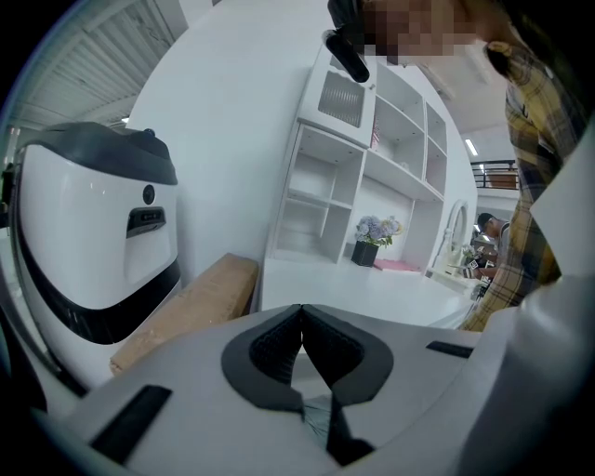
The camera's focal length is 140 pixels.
Measure how far the spot at pixel (x=250, y=214) and the spot at pixel (x=243, y=111) are from each other. Use cm.

54.7 cm

Measure how far the spot at pixel (x=350, y=276) and the spot at pixel (x=245, y=219) are from each other. Use cm.

53.5 cm

Measure how far the spot at pixel (x=351, y=273) and the spot at pixel (x=350, y=118) are from each other. Use cm.

60.7 cm

How far does the spot at pixel (x=245, y=219) lie from the point of view of this shot in cm?

66.9 cm

What's the distance from my viewpoint to the spot at pixel (x=350, y=276) in cm?

48.2 cm

Check whether the distance from the camera to the spot at pixel (x=390, y=271) is below 30 cm. Answer yes or no.

no

